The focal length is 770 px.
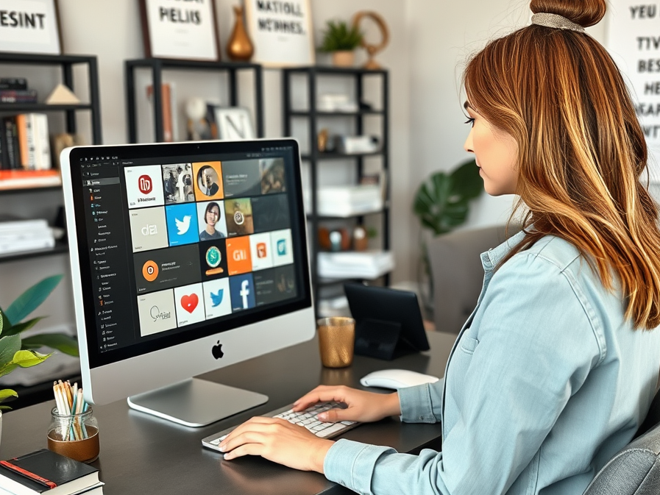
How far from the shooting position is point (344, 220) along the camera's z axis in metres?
4.73

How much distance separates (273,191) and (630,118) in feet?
2.46

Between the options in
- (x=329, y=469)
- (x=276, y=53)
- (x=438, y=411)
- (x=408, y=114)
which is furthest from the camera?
(x=408, y=114)

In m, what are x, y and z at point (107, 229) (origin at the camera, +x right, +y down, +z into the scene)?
(-0.37, -0.03, 1.30)

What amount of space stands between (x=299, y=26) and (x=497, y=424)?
360cm

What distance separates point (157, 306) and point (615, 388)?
77cm

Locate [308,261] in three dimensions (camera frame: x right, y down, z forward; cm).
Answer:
(-5, 3, 170)

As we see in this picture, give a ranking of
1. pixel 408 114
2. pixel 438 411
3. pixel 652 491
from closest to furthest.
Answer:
pixel 652 491, pixel 438 411, pixel 408 114

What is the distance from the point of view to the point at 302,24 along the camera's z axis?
14.0 feet

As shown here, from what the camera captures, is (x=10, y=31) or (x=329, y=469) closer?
(x=329, y=469)

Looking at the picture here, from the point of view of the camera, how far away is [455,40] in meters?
4.78

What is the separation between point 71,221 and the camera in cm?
124

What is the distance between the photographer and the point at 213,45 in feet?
12.5

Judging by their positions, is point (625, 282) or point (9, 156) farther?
point (9, 156)

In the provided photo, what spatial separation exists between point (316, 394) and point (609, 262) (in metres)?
0.60

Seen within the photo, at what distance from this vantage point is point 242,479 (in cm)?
114

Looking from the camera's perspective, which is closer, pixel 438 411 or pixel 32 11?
pixel 438 411

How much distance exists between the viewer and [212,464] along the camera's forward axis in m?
1.20

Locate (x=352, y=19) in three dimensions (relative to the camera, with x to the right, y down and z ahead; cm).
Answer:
(14, -137, 462)

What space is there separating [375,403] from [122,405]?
1.59 ft

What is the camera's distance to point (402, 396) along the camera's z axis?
4.52ft

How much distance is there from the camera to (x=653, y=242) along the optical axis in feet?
3.61

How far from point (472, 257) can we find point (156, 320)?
6.94 ft
